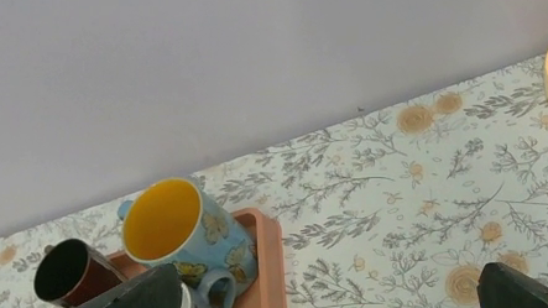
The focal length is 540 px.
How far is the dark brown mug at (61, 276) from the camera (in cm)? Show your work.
Physical span: about 7.6 cm
Edge pixels: (34, 291), (102, 256)
Span in the image = sqrt((102 - 34)^2 + (291 - 256)^2) = 76 px
Distance = focal length * physical span / span in the image = 540 * 7.6 / 76 = 54.0 cm
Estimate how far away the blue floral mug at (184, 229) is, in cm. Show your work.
Physical span: about 13.5 cm
Edge pixels: (124, 202), (257, 264)
Span in the image = sqrt((257 - 124)^2 + (264 - 202)^2) = 147 px
Distance = focal length * physical span / span in the image = 540 * 13.5 / 147 = 49.6 cm
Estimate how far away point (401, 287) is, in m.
0.50
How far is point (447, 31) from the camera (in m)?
0.54
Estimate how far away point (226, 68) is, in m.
0.55
